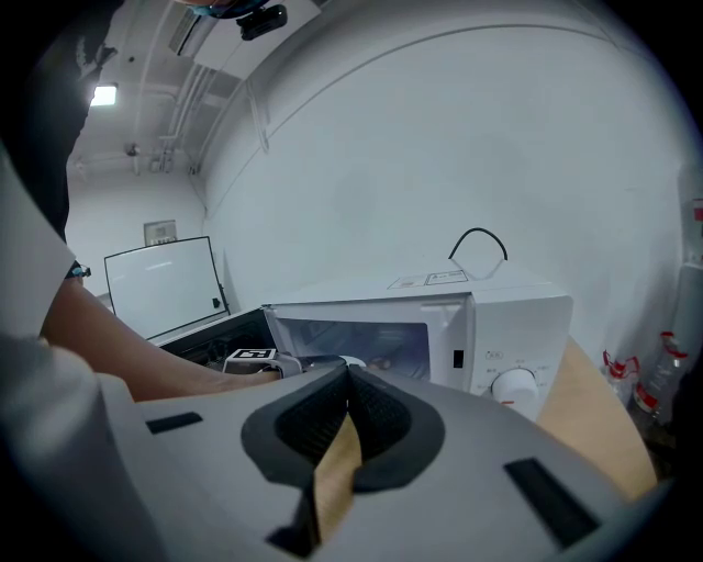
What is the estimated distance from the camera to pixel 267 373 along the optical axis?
189mm

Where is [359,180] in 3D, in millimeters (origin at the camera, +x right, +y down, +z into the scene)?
(41, -467, 695)

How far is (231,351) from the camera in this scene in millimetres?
240

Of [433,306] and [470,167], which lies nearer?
[433,306]

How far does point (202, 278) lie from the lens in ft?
4.596

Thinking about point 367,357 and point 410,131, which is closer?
point 367,357

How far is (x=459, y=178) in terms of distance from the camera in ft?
1.628

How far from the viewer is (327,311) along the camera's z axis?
218 mm

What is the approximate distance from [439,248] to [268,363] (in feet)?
2.173

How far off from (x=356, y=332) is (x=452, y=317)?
41.3 centimetres

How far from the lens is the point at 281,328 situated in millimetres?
307

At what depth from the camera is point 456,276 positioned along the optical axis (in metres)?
0.183

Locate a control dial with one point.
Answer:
(514, 384)

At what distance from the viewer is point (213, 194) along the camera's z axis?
156.7 cm

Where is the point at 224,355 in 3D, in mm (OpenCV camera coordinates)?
(-216, 126, 231)

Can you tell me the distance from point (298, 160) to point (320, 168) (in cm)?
19.6

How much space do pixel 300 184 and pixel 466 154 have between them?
2.757 feet

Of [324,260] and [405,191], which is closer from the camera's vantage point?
[405,191]
